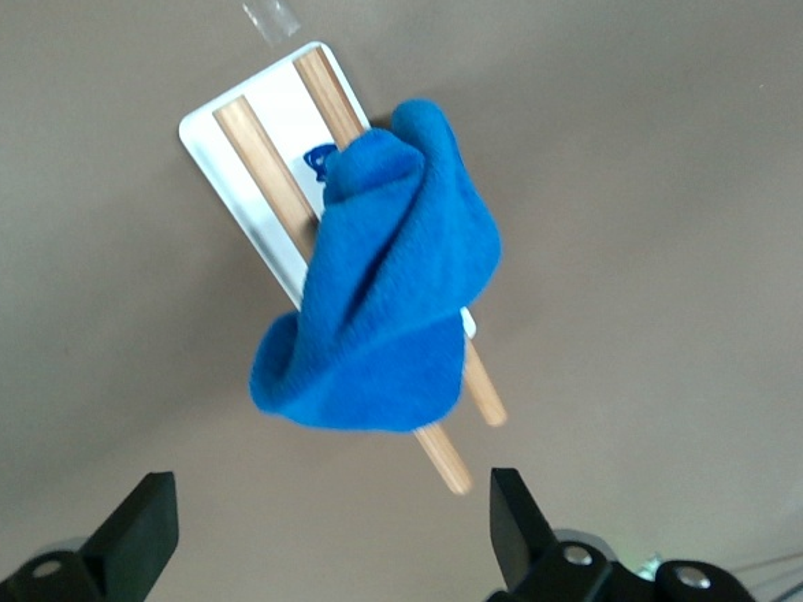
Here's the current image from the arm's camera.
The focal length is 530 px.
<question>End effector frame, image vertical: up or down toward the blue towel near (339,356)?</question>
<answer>up</answer>
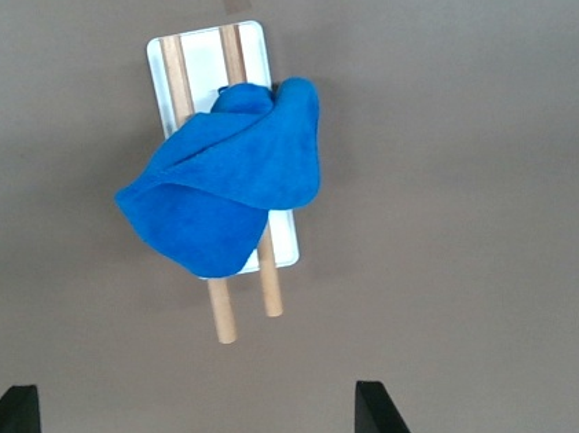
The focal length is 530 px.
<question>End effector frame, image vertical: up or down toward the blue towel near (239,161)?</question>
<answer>up</answer>
